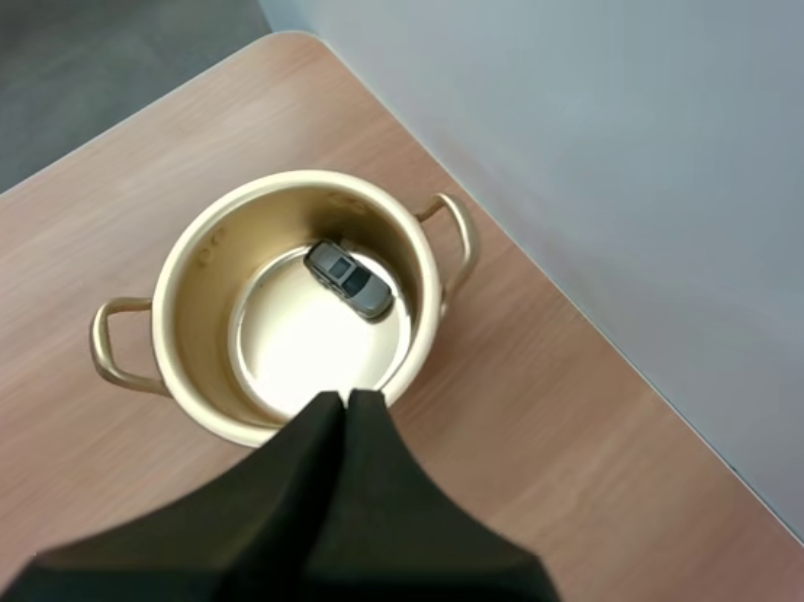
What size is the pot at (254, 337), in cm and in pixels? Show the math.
True size: about 16.2 cm
Edges: (214, 433), (342, 174)
Size in pixels = sqrt((342 - 214)^2 + (433 - 174)^2) = 289 px
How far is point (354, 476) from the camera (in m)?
0.080
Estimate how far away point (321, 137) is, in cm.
44.7
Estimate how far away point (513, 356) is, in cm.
36.1
